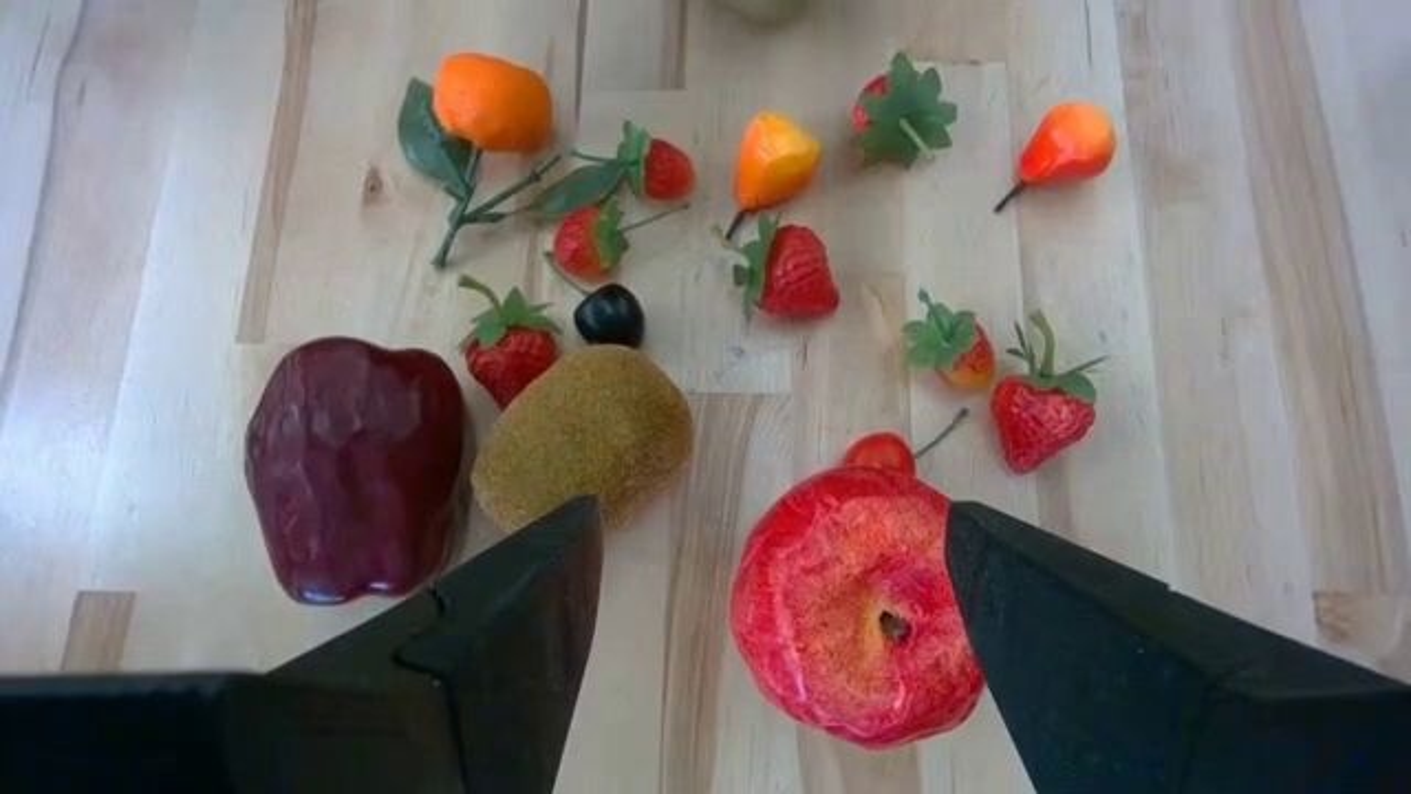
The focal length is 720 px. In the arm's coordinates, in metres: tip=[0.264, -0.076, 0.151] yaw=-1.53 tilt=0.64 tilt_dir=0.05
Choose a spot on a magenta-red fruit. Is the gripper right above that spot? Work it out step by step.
Magenta-red fruit: pixel (858, 601)
Spot straight below the gripper: (752, 569)
Error right in the picture ≈ 0.027 m
Error up in the picture ≈ -0.009 m
Picture right, in the arm's axes = (cos(yaw), sin(yaw)) = (cos(-1.53), sin(-1.53)) = (0.041, -0.999)
Picture up, in the arm's axes = (-sin(yaw), cos(yaw)) = (0.999, 0.041)
Move = error right × picture right + error up × picture up = 0.027 × (0.041, -0.999) + (-0.009) × (0.999, 0.041) = (-0.008, -0.027) m
Target = tip + move = (0.264, -0.076) + (-0.008, -0.027) = (0.256, -0.103) m
Length of the move = √((-0.008)² + (-0.027)²) = 0.028 m
Lined up (within 0.02 m)? 0.028 ≥ 0.02, so no
